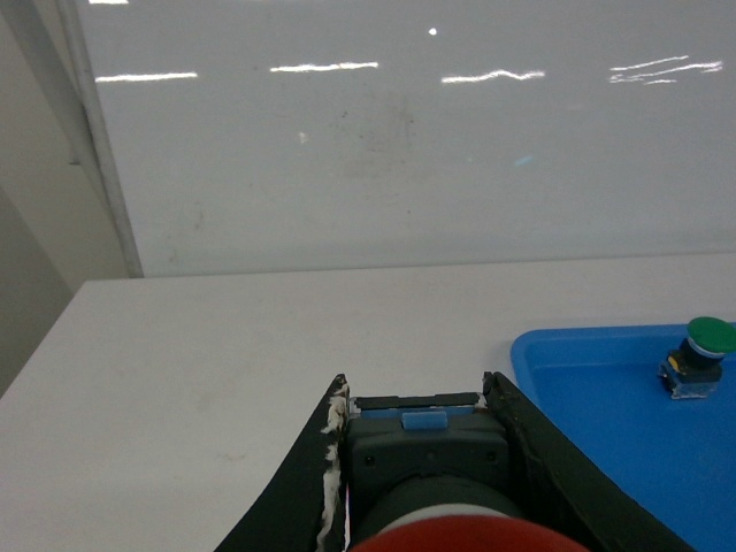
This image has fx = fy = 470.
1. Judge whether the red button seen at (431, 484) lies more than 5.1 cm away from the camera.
Yep.
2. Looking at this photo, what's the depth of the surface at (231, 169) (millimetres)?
About 561 mm.
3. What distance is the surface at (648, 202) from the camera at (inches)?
About 22.8 in.
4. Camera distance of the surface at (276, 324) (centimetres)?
About 52.3 cm.
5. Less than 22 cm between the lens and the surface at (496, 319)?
Nope.
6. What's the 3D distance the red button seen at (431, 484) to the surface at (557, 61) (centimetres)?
About 54.7 cm.
